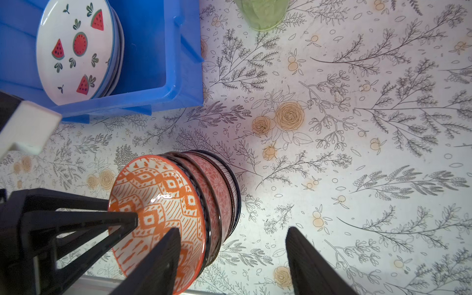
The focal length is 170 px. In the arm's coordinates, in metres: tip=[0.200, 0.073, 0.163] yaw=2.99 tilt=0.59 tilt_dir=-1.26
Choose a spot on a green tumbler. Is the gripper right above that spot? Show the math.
Green tumbler: pixel (263, 12)
Going straight down, the gripper lands at: (261, 186)
Offset right in the image: about 0.010 m
Offset up in the image: about 0.204 m
Image right, in the arm's axes = (cos(yaw), sin(yaw)) = (cos(2.99), sin(2.99)) = (-0.989, 0.151)
Image up, in the arm's axes = (-sin(yaw), cos(yaw)) = (-0.151, -0.989)
Move = offset right * image right + offset up * image up = 0.010 * (-0.989, 0.151) + 0.204 * (-0.151, -0.989) = (-0.041, -0.200) m
Target = tip + move = (0.200, 0.073) + (-0.041, -0.200) = (0.159, -0.127) m
Distance to move = sqrt((-0.041)^2 + (-0.200)^2) = 0.204 m
Lined up (within 0.02 m)? 0.204 >= 0.02, so no
